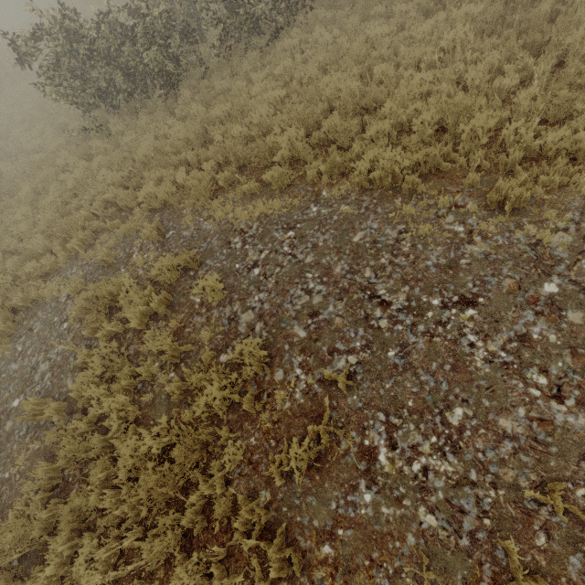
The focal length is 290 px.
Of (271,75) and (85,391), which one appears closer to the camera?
(85,391)

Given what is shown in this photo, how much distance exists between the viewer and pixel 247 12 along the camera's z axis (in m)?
9.17

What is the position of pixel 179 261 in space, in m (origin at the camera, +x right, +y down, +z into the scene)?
(-2.34, -0.64, 6.07)

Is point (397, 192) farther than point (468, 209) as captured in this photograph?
Yes

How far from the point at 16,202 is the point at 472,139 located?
47.5ft

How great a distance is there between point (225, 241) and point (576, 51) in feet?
25.6

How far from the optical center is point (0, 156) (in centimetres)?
1438

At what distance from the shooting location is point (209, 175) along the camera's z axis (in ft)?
25.5

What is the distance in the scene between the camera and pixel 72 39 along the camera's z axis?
9484 mm

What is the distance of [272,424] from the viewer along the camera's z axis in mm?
4227

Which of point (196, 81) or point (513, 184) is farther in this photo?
point (196, 81)

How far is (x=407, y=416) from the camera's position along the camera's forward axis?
3.79 meters

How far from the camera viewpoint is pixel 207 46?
39.4 feet

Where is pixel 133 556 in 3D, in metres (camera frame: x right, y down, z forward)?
(-2.19, 3.65, 4.05)

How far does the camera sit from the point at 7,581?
173 inches

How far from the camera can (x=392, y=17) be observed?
891 centimetres

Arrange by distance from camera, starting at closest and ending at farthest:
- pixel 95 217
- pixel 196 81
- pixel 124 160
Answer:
pixel 95 217
pixel 124 160
pixel 196 81

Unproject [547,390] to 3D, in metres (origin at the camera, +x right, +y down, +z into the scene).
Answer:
(3.01, 1.16, 3.46)

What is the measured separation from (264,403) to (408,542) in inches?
93.2

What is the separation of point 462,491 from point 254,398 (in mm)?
2867

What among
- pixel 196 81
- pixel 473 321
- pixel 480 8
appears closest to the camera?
pixel 473 321

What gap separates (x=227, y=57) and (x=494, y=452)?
515 inches

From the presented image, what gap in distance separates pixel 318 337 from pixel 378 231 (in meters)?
2.27
